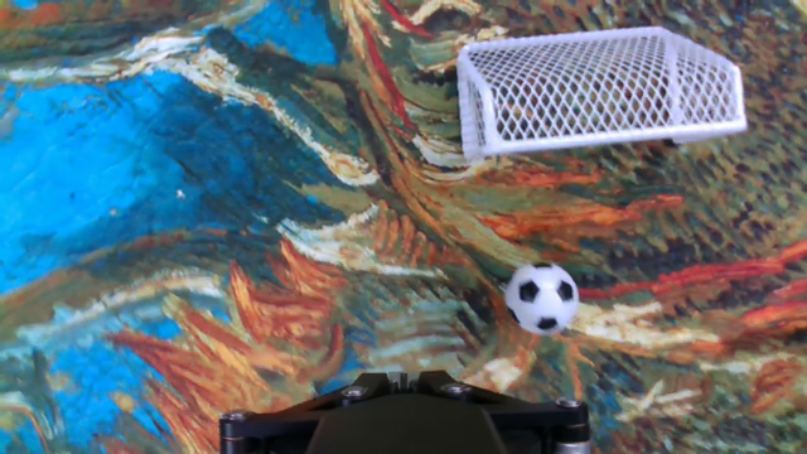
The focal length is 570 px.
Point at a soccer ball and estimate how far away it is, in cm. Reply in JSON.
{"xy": [542, 296], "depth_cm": 26.7}
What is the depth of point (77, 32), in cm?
28.4
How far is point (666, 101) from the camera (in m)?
0.29
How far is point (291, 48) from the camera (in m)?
0.29
